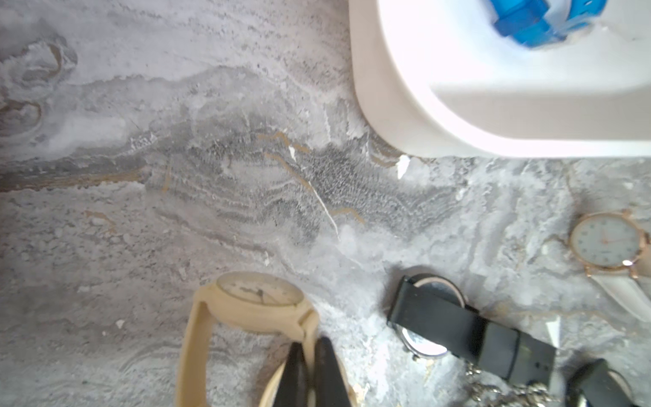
Query: How far does the camera sit from the point at (591, 30) in centimeters?
Result: 17.8 centimeters
Query: In this picture, how far from the camera is the point at (38, 222) in centimeters?
Result: 12.3 centimeters
Query: How much distance separates the camera from the point at (66, 153) in centimeters?
Result: 12.5 centimeters
